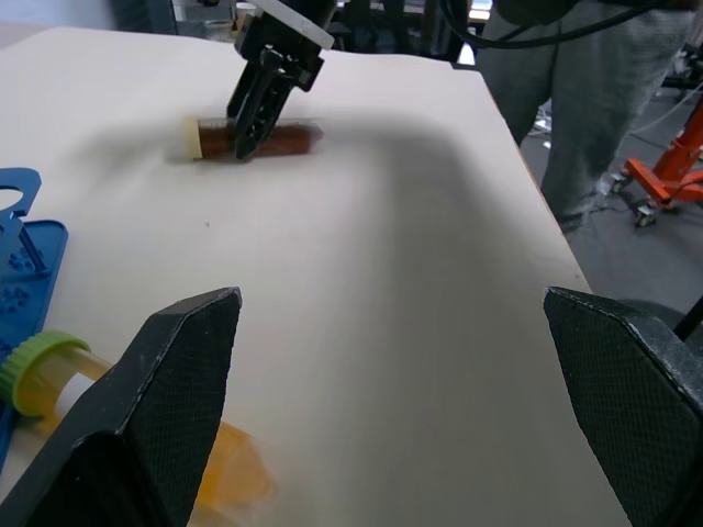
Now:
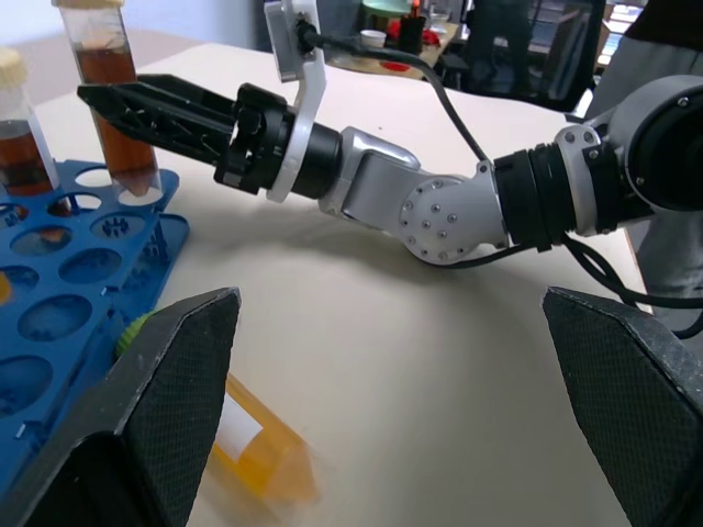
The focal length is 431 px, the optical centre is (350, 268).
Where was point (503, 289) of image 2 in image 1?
[423, 236]
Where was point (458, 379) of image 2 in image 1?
[396, 332]
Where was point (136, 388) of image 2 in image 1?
on the gripper
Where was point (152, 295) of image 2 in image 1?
[36, 316]
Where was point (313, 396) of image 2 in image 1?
[249, 385]
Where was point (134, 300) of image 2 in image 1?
[14, 324]
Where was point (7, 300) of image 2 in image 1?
out of view
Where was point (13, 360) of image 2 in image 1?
out of view
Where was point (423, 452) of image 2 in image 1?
[376, 414]
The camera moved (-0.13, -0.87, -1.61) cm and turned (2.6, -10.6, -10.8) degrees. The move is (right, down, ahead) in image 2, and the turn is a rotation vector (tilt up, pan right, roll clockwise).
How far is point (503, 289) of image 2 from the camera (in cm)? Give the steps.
In image 1: (423, 236)
Lens distortion: small
Corrected for the turn = (423, 236) rotated by (-2.6, 10.6, 10.8) degrees = (511, 277)
Disparity in y = 277 - 289 = -12 px
Pixels from centre = 277 - 268 = 9 px
Depth = (focal length · move down - pixels from centre · move ahead) / disparity = (431 · (-0.87) - 9 · (-1.61)) / (-12) = (-374.97 - (-14.49)) / (-12) = -360.48 / (-12) = 30.0 cm
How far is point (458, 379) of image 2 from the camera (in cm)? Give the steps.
In image 1: (396, 332)
Lens distortion: small
Corrected for the turn = (396, 332) rotated by (-2.6, 10.6, 10.8) degrees = (464, 370)
Disparity in y = 370 - 379 = -9 px, too small to triangulate
Depth ≈ 23.2 cm
